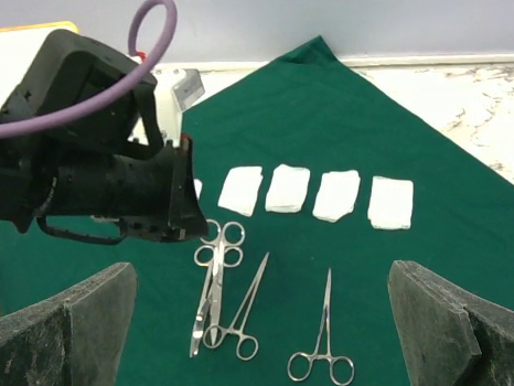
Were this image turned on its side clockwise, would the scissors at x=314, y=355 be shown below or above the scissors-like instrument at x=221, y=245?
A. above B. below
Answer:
B
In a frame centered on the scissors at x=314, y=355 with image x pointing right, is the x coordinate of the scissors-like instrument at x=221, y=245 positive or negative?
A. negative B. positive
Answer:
A
